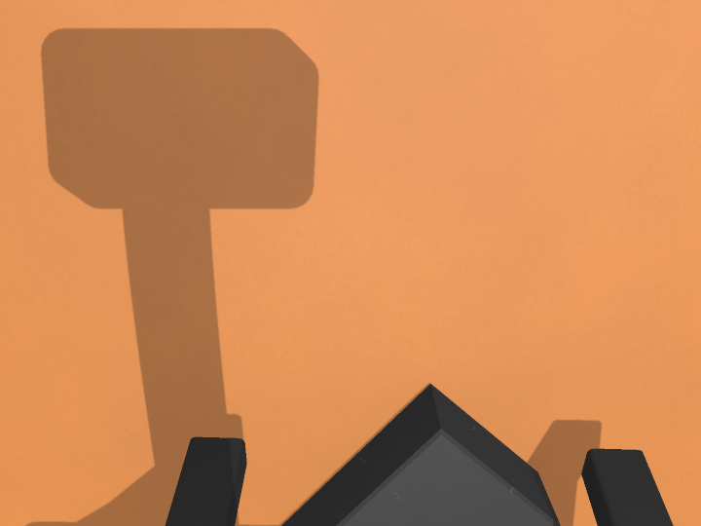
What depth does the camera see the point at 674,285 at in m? The point at 674,285 sits about 0.133 m away.
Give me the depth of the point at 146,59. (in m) About 0.119 m from the camera.
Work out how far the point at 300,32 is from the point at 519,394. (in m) They're about 0.080 m apart.
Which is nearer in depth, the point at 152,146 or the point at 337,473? That's the point at 152,146.
